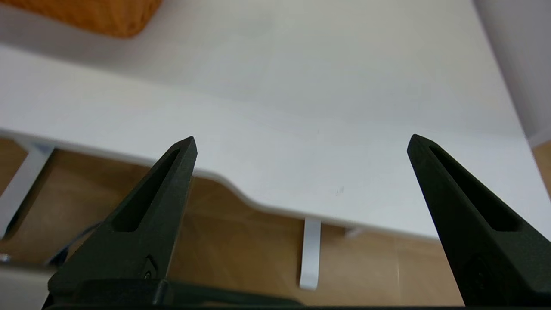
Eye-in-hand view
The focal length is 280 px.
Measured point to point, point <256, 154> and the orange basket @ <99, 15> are 221 mm apart.
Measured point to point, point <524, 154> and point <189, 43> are 473 mm apart.
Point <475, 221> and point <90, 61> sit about 368 mm from each other.
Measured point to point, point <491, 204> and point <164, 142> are 258 mm apart.
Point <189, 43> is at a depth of 353 mm.
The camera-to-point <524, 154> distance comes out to 379 mm.
